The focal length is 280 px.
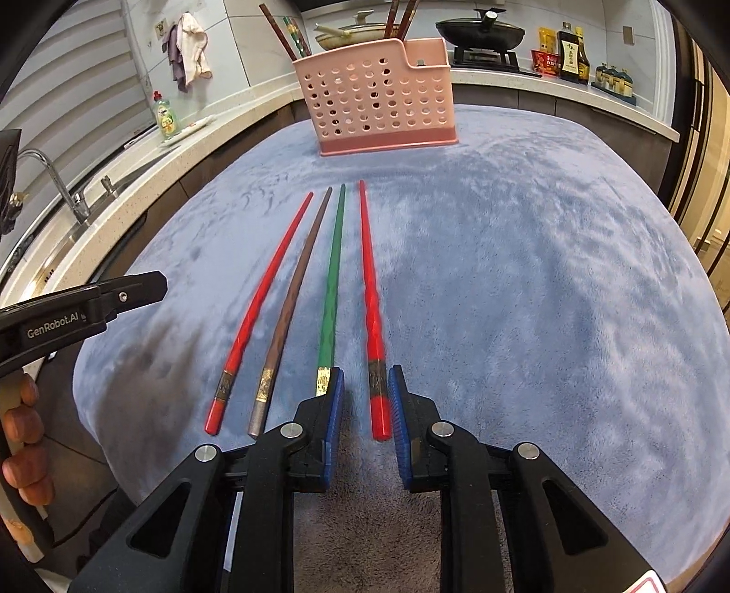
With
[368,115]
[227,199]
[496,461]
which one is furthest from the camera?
[227,199]

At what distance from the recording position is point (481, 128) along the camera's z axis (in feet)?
1.101

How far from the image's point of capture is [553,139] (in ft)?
0.965

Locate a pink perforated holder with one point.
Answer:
(379,104)

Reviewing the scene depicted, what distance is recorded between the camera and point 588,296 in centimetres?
13.6

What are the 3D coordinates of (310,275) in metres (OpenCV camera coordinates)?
(-0.039, -0.022, 0.196)

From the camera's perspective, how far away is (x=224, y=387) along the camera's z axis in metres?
0.149

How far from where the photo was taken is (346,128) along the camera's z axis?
30.8cm

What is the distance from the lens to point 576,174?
22.5cm

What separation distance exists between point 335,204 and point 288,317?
13.0cm

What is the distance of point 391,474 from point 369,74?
0.368 m

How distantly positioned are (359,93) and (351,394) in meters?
0.324

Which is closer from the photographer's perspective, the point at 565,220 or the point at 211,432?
the point at 211,432

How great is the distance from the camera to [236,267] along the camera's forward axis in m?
0.224

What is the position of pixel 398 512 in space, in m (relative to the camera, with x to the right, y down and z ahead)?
(0.013, 0.087, 0.096)

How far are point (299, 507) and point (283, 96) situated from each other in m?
0.920

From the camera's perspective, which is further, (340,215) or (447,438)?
(340,215)

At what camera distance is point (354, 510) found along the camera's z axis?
0.100 meters
